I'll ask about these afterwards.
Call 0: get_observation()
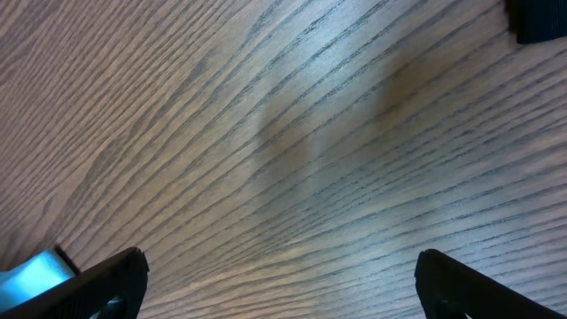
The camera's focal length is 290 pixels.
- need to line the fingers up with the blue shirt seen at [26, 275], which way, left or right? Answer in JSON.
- {"answer": "left"}
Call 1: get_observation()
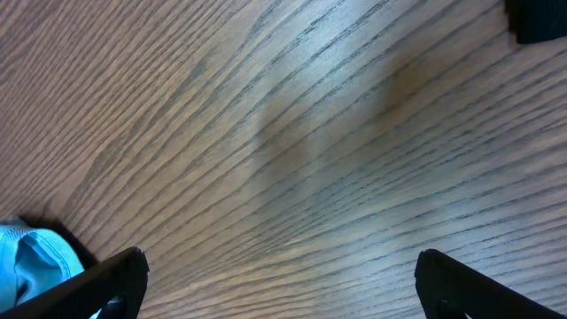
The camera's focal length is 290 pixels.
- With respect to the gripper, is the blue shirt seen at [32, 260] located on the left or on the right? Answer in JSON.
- {"answer": "left"}
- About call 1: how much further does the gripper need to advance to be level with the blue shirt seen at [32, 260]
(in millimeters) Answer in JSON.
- {"answer_mm": 109}
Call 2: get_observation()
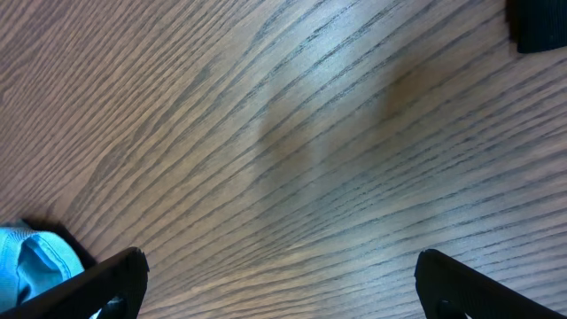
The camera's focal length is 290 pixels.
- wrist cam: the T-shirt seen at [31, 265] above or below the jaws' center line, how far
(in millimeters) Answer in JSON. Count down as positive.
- {"down_mm": 111}
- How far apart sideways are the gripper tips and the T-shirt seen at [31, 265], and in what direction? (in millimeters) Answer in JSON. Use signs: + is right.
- {"right_mm": -212}
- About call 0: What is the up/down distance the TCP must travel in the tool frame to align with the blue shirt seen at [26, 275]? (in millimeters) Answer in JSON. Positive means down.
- {"down_mm": 134}
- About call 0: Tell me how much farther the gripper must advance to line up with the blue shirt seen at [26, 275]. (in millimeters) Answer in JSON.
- {"answer_mm": 119}
